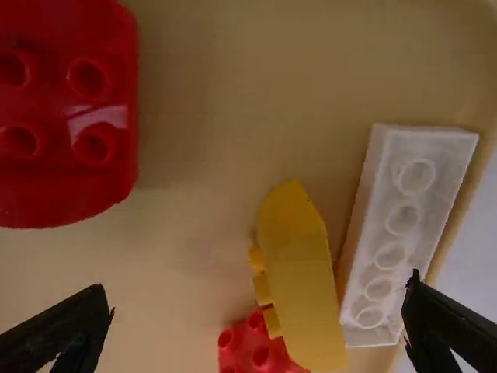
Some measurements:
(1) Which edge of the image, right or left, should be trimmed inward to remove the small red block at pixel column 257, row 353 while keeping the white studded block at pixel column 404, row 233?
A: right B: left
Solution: B: left
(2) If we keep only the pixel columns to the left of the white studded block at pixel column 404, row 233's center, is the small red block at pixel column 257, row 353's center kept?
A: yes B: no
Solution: A: yes
